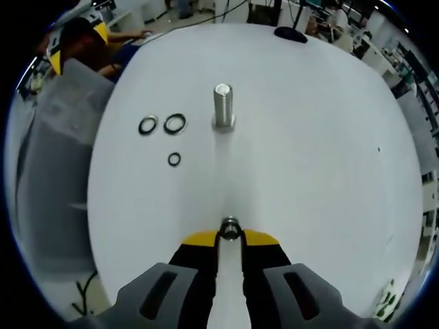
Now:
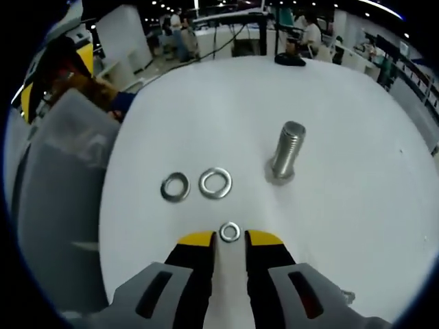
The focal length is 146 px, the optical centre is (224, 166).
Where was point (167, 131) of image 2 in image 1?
[156, 84]
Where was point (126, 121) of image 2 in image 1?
[126, 74]
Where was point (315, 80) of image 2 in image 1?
[307, 58]
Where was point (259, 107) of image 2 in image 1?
[234, 72]
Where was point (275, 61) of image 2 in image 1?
[274, 33]
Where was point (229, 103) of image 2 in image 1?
[210, 65]
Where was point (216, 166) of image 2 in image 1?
[183, 112]
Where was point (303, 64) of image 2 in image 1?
[304, 41]
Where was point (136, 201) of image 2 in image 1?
[124, 134]
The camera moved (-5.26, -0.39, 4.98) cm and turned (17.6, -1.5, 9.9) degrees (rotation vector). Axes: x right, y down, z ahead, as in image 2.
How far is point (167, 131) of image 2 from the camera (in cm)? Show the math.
Match in image 1: (156, 84)
Lens distortion: too large to triangulate
Depth by eye ≈ 19.8 cm
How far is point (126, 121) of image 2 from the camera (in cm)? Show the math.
Match in image 1: (126, 74)
Lens distortion: too large to triangulate
Depth by eye ≈ 23.7 cm
